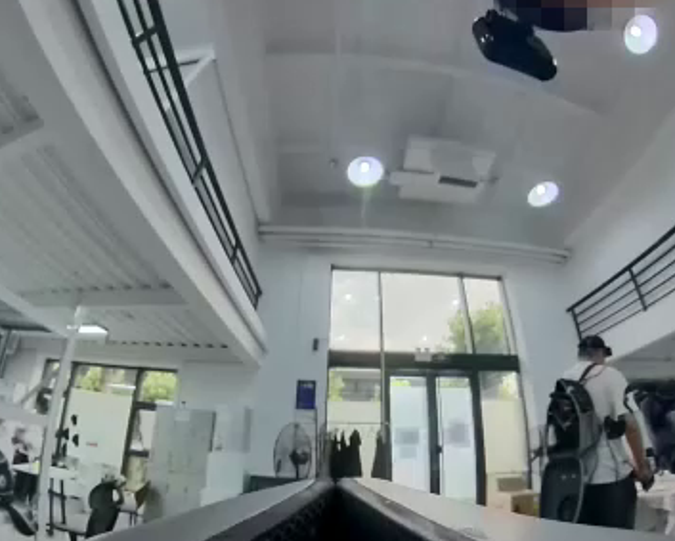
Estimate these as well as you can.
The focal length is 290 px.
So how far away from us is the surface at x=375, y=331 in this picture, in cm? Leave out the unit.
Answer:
481.8
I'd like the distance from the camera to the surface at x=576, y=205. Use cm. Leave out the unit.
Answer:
508.2
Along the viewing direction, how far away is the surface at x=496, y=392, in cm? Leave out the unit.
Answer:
428.6
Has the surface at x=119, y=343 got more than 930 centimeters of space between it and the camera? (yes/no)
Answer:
no
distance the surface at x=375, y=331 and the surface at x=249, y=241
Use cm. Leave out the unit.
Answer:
257.6
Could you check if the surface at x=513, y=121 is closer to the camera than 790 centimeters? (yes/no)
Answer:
yes
